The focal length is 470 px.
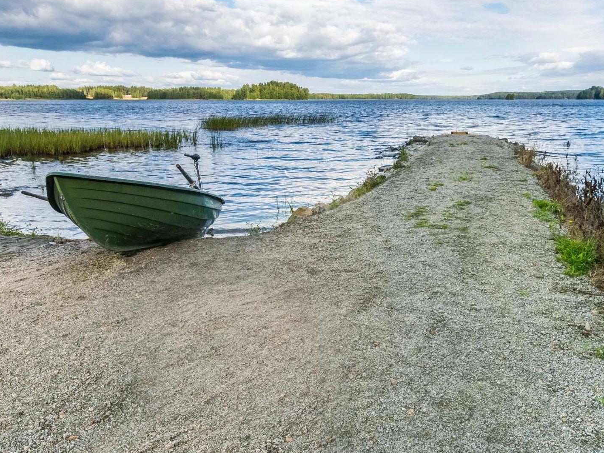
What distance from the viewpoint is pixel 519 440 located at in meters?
3.05

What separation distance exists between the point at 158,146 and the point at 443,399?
1037 inches

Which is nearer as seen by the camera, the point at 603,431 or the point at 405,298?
the point at 603,431

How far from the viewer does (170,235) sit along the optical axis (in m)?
7.61

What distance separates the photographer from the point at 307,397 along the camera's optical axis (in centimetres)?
359

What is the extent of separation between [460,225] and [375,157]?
16747mm

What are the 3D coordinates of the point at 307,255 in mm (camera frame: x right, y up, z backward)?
(87, -437, -7053)

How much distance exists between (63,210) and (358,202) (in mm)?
6274

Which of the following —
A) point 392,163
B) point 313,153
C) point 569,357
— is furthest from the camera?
point 313,153

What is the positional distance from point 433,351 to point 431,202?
6596 millimetres

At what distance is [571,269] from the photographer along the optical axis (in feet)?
19.0

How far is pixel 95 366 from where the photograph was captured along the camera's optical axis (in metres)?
4.16

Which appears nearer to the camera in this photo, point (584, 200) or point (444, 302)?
point (444, 302)

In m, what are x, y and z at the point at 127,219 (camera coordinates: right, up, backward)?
(-2.47, 0.11, -6.71)

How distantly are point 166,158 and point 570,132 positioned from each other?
30461mm

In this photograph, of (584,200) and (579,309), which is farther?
(584,200)

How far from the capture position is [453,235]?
7740 millimetres

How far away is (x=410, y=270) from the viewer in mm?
6157

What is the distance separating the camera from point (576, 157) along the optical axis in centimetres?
1992

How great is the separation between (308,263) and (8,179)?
1510 centimetres

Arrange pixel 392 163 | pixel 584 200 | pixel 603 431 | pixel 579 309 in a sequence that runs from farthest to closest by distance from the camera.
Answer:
pixel 392 163
pixel 584 200
pixel 579 309
pixel 603 431

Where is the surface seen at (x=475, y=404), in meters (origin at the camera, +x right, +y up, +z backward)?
(1.27, -1.30, -3.41)

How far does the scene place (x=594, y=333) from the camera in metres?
4.34
